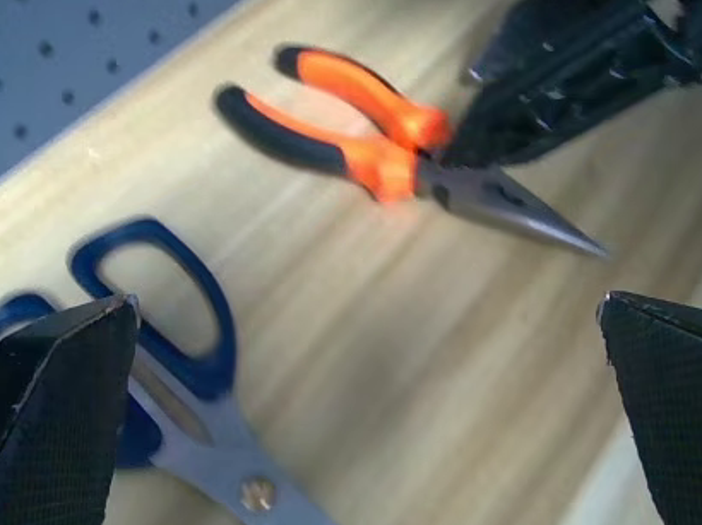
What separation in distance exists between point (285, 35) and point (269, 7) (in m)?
0.024

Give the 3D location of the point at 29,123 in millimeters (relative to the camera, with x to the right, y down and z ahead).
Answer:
(-125, -54, 255)

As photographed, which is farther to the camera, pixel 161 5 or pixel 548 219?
pixel 161 5

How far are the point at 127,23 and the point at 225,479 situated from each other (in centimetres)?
18.8

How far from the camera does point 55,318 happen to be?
0.276ft

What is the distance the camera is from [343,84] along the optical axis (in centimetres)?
27.8

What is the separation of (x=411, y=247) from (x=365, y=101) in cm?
6.8

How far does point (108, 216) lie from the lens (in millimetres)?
252

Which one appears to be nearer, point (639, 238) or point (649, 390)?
point (649, 390)

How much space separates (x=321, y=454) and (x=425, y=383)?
40 millimetres

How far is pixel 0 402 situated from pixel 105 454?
0.079 feet

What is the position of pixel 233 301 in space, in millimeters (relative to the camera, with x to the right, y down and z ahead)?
(-41, 14, 232)

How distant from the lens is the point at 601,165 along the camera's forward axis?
0.868ft

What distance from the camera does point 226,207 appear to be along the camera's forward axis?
0.256 metres

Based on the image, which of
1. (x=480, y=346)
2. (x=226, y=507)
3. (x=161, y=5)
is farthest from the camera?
(x=161, y=5)

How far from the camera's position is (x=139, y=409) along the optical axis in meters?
0.203

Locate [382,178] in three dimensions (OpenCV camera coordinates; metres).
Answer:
(0.011, -0.030, 0.246)

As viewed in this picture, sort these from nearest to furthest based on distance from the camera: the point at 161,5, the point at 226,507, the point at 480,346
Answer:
1. the point at 226,507
2. the point at 480,346
3. the point at 161,5

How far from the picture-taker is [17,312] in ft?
0.704

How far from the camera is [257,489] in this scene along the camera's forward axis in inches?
7.54

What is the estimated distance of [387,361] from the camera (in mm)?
219

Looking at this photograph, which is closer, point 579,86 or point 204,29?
point 579,86

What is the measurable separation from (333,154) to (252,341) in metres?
0.076
